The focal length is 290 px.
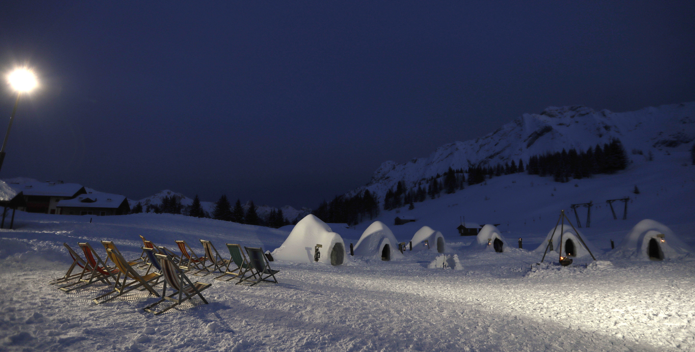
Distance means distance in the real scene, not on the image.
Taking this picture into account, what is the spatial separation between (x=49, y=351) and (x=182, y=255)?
20.8 ft

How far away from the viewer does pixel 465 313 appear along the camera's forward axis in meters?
6.38

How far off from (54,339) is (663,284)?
48.6 ft

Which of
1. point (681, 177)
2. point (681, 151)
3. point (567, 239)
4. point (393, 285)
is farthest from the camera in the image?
point (681, 151)

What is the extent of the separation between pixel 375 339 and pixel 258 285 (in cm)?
466

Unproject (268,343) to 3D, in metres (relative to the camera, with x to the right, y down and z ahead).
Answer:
(-1.11, 2.36, 4.15)

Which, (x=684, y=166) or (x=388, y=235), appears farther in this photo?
(x=684, y=166)

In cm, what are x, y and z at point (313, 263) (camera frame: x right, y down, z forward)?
(-178, 456, 1536)

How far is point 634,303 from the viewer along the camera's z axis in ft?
24.0

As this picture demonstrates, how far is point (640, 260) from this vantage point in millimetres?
15328

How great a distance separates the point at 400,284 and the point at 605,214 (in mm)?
43973

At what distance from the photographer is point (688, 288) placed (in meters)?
8.44

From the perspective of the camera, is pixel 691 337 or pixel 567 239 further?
pixel 567 239

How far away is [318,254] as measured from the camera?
15.8 meters

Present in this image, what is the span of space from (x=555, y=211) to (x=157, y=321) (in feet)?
175

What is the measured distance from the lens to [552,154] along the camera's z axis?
7888cm

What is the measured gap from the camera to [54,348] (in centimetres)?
356

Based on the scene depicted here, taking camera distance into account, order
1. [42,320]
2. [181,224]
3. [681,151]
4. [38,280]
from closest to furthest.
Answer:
[42,320], [38,280], [181,224], [681,151]

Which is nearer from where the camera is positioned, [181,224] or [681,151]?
[181,224]

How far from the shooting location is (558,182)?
6172 centimetres

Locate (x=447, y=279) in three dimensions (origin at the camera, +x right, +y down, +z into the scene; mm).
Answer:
(3925, 4089, 11633)

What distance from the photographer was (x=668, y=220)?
99.1ft

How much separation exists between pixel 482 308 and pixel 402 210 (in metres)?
68.4
